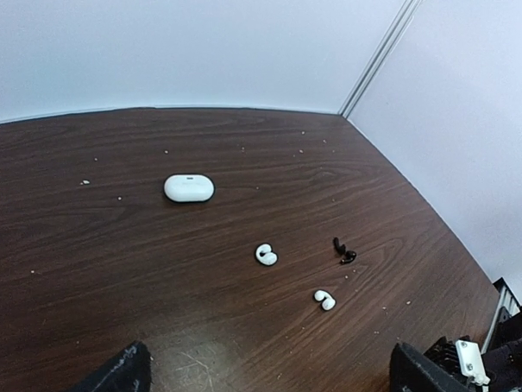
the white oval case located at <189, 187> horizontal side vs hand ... left
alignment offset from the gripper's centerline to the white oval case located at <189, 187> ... left by 0.105 m; down by 0.035 m
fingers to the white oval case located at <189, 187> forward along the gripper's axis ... 0.282 m
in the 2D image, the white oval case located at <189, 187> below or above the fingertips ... above
